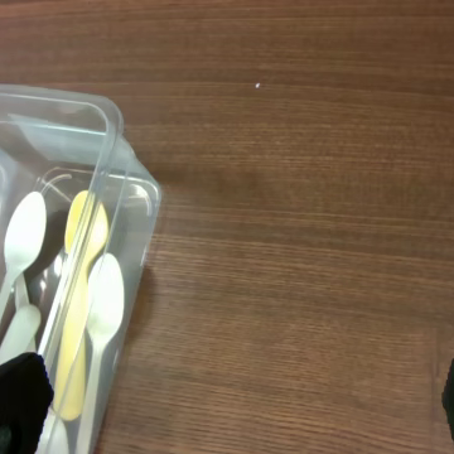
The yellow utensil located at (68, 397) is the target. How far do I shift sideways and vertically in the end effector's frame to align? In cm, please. Shift 11.8 centimeters left and 14.5 centimeters down.
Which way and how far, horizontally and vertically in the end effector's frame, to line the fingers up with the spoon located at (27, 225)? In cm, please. The gripper should go 16.5 centimeters left and 5.5 centimeters down.
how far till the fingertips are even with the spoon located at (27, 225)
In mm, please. I'd say 204 millimeters.
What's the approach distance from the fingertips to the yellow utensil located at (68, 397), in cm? It's 12.5 centimeters.
